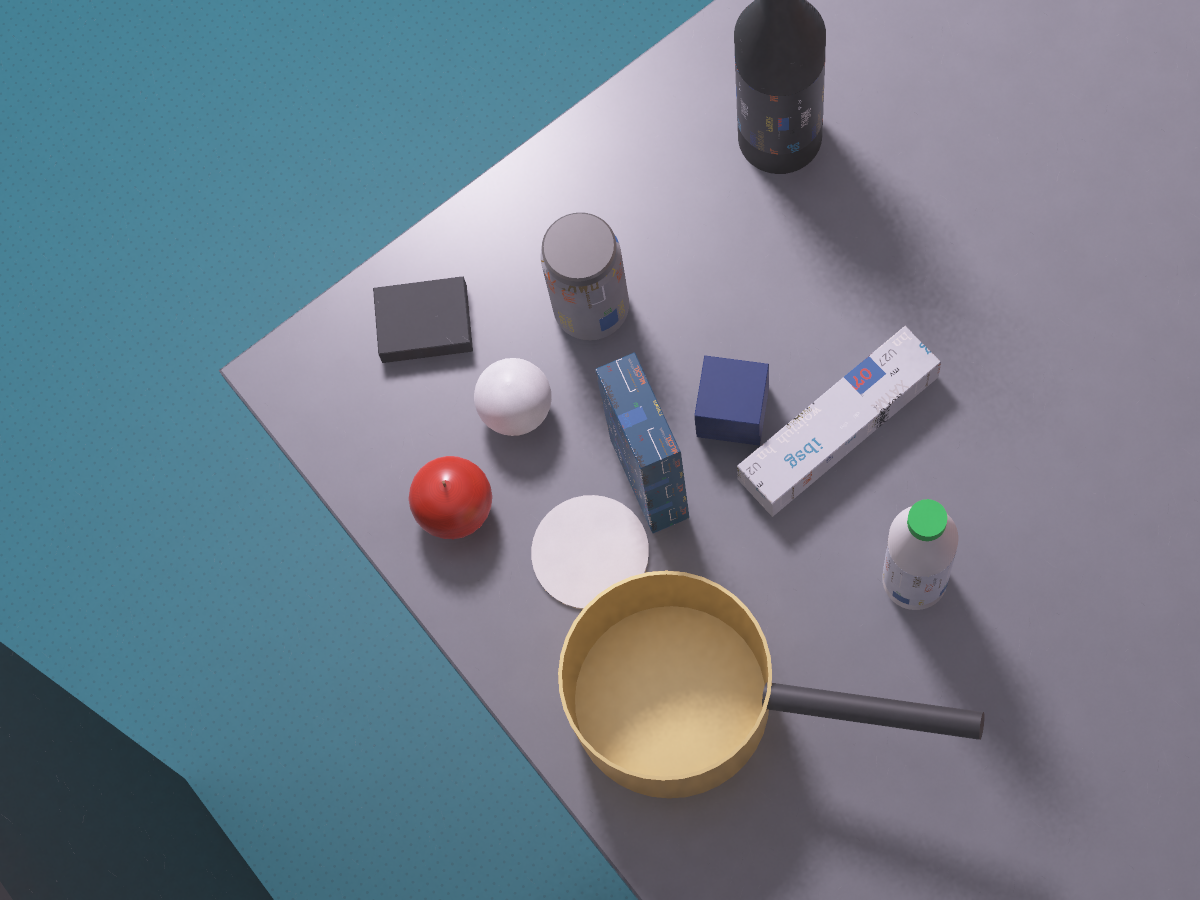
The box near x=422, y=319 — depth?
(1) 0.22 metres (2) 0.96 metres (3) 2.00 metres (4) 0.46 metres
3
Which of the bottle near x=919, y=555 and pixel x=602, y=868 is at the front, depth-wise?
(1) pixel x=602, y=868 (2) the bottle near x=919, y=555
2
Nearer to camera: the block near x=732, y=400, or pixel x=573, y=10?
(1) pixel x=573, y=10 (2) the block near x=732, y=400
2
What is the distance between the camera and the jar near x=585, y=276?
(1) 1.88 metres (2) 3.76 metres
1
